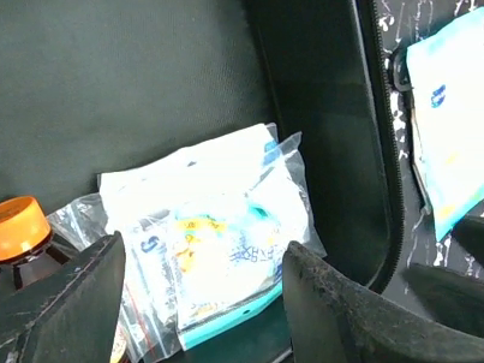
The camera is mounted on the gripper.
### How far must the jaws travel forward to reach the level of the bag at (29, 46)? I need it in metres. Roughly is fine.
0.11

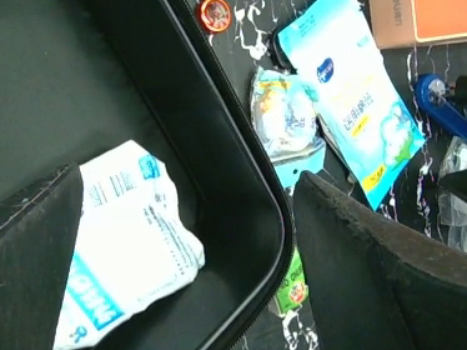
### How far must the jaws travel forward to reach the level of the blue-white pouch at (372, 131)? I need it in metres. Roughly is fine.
0.17

